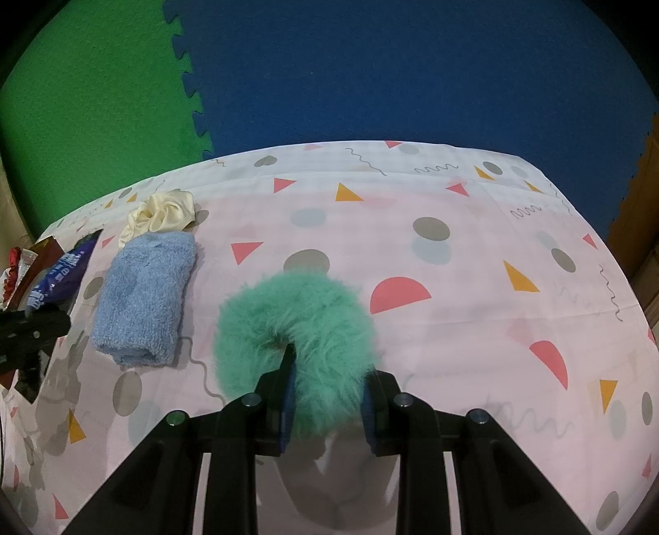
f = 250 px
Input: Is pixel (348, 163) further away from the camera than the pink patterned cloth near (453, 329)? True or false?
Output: True
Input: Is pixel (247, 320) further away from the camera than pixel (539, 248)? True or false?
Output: False
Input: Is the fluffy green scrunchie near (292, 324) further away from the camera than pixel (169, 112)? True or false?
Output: False
